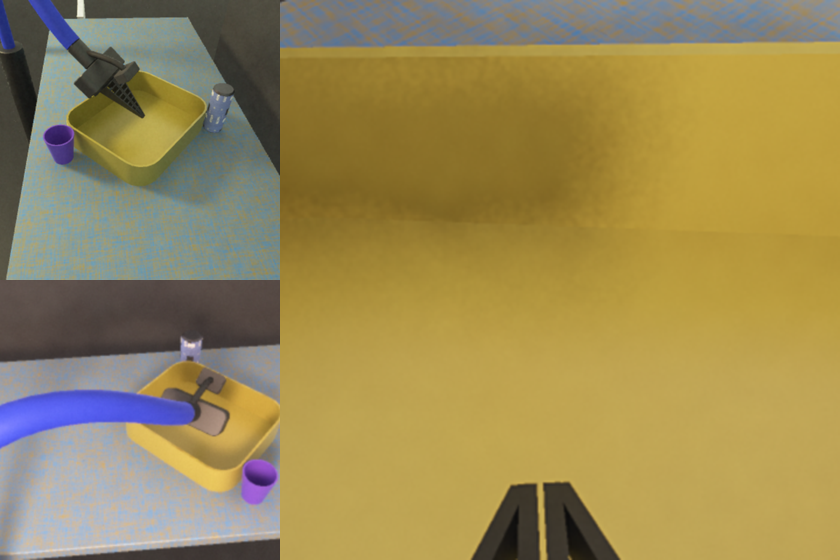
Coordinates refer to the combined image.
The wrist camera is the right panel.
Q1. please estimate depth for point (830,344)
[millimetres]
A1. 190

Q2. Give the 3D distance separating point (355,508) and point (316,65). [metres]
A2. 0.12

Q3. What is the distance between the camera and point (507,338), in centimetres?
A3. 20

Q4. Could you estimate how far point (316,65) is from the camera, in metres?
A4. 0.18

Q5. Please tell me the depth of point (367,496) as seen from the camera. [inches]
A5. 7

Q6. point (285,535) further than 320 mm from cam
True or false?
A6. false

